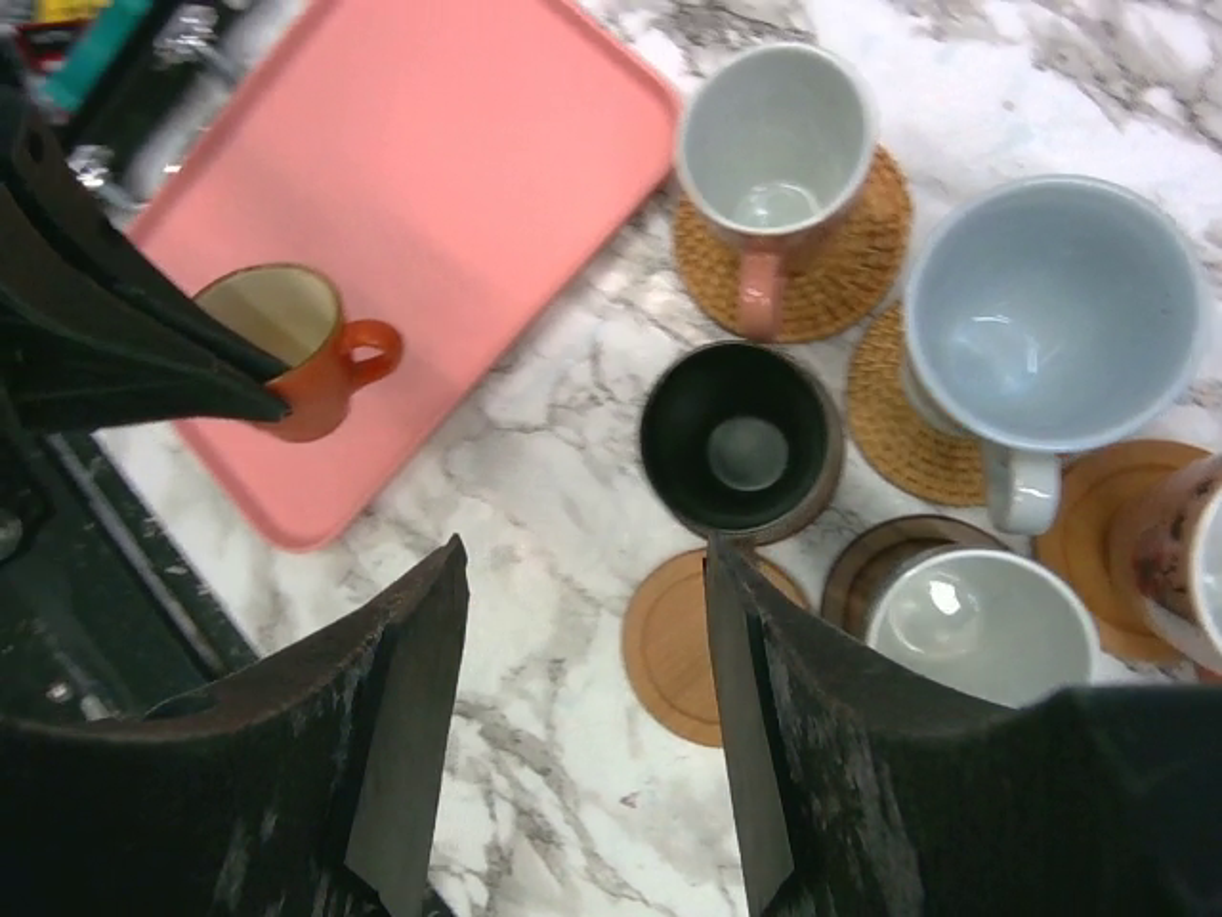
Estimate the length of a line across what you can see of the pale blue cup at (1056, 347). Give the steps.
Actual span: about 8.4 cm
Edges: (937, 230), (1138, 428)
Span in pixels = sqrt((1138 - 937)^2 + (428 - 230)^2) = 282 px
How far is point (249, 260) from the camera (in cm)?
41.2
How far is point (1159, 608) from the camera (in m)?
0.24
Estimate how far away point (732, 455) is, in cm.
34.1
